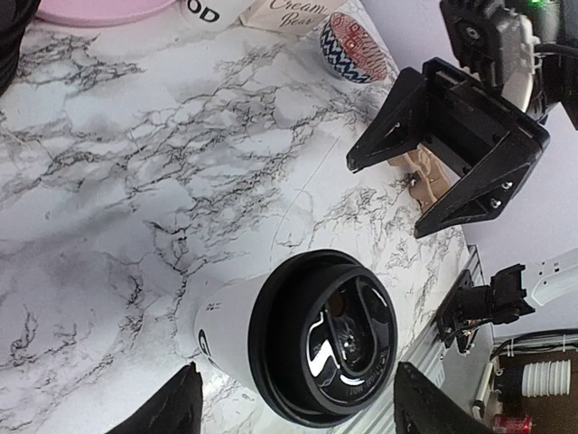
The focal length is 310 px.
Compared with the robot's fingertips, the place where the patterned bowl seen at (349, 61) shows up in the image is higher.
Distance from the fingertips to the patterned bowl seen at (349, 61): 36.0 centimeters.
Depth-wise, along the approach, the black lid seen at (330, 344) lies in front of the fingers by 2.6 centimeters.
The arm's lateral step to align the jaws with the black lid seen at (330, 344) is 1.4 centimeters right.
